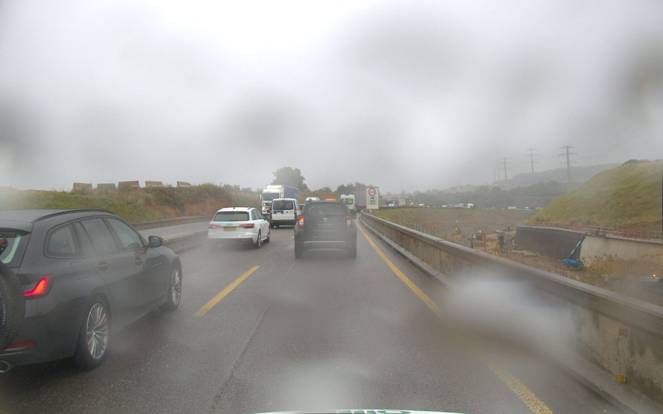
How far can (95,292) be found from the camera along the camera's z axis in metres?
5.12

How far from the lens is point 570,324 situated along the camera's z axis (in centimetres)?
509

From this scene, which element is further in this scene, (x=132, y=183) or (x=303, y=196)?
(x=132, y=183)

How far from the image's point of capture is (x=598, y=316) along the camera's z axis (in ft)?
15.3

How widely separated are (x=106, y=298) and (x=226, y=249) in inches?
555

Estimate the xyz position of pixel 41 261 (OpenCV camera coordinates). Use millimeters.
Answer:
(-2209, 410, 4165)

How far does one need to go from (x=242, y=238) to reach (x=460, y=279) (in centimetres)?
1079

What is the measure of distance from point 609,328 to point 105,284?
4481 mm

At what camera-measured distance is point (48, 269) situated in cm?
443

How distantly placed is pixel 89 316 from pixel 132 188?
6523 cm

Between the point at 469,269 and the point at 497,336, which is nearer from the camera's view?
the point at 497,336

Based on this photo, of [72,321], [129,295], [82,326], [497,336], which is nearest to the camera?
[72,321]

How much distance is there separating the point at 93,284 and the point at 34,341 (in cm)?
61

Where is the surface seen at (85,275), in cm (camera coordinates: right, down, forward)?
(-227, 62, 503)

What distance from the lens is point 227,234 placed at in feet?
61.3

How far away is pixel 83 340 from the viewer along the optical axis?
16.0 ft

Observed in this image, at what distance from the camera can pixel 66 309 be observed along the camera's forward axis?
444cm

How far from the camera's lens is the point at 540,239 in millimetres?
7066

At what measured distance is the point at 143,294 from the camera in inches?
255

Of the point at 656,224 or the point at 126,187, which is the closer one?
the point at 126,187

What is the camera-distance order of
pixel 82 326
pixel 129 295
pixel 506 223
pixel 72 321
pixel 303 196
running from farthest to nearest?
pixel 303 196 > pixel 506 223 > pixel 129 295 > pixel 82 326 > pixel 72 321

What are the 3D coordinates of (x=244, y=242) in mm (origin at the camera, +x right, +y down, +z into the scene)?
(-3096, 1234, 18806)

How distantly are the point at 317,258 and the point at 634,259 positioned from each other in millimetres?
70205
